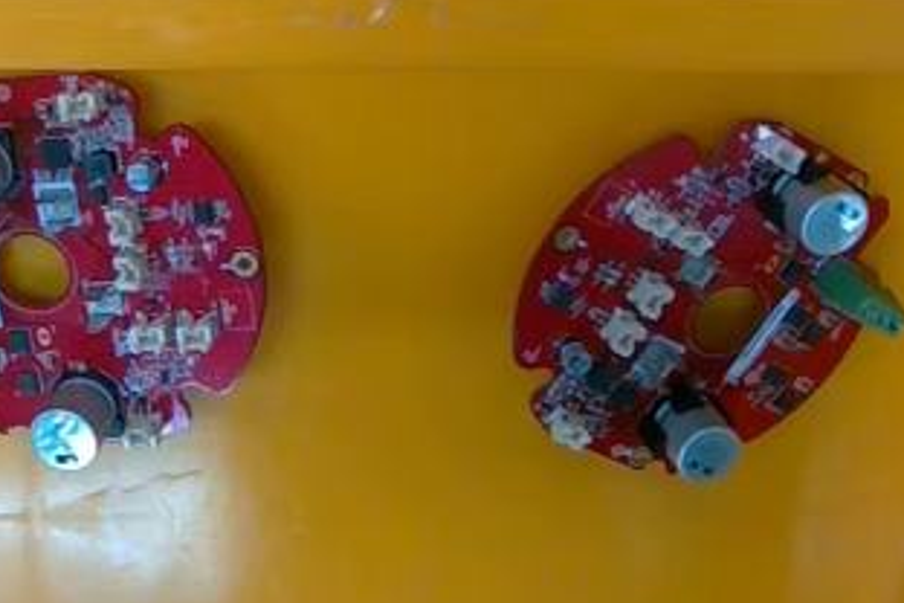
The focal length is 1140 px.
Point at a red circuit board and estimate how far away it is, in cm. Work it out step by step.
Position in the image: (615, 300)
Edge pixels: (553, 437), (834, 156)
Span in the image = √((834 − 553)² + (437 − 156)²) = 397 px
Real span ≈ 9.2 cm
Distance = focal length × real span ÷ span in the image = 1140 × 9.2 ÷ 397 = 26.4 cm
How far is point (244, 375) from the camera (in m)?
0.28
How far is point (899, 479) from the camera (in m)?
0.30
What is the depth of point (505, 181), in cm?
26.4
